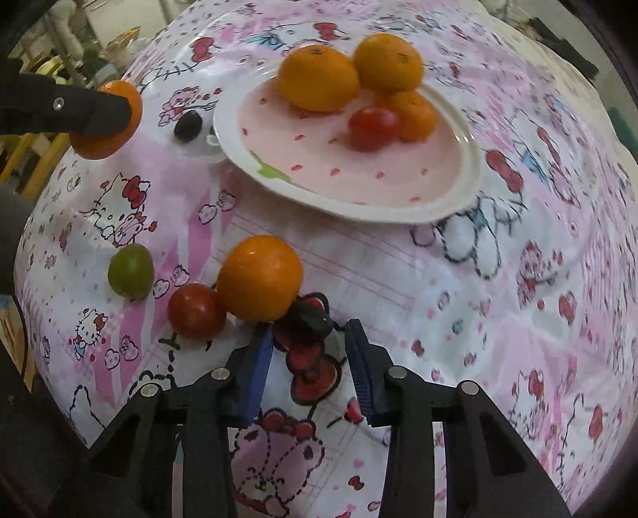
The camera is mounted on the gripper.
Which of the spot at x=125, y=200 and the spot at x=184, y=307 is at the greater distance from the camera?
The spot at x=125, y=200
How far is the spot at x=276, y=334 away from the spot at x=125, y=200?
14.5 cm
How much distance separates the camera from the spot at x=352, y=281?
13.1 cm
Check which of the spot at x=276, y=334 and the spot at x=373, y=183 is farther from the camera.
The spot at x=373, y=183
Camera distance of the spot at x=453, y=335?
12.0 cm
What depth would a depth sensor at the camera report for the spot at x=343, y=127?
16.8 cm
